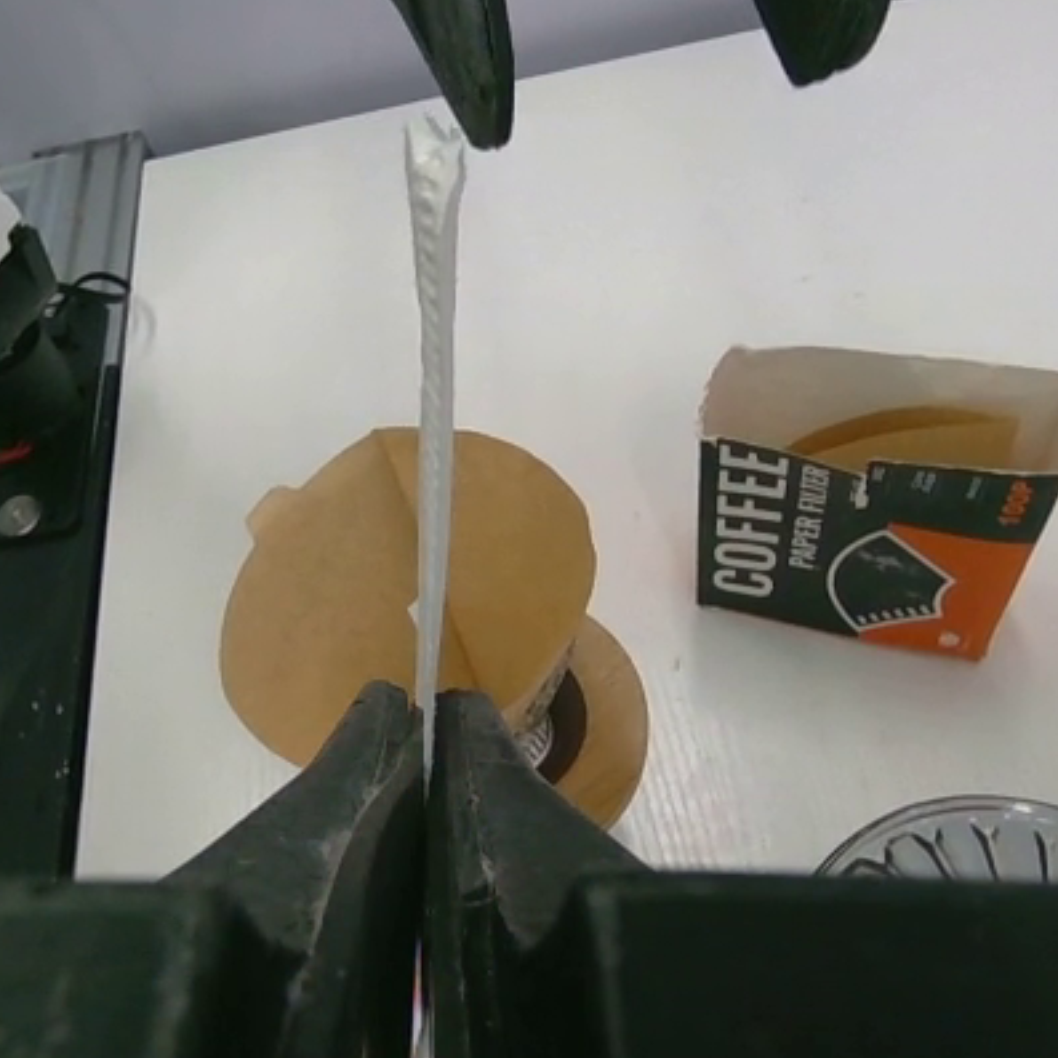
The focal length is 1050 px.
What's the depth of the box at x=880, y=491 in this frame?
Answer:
The box at x=880, y=491 sits 16.0 inches from the camera.
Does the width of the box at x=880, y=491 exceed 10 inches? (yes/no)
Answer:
no
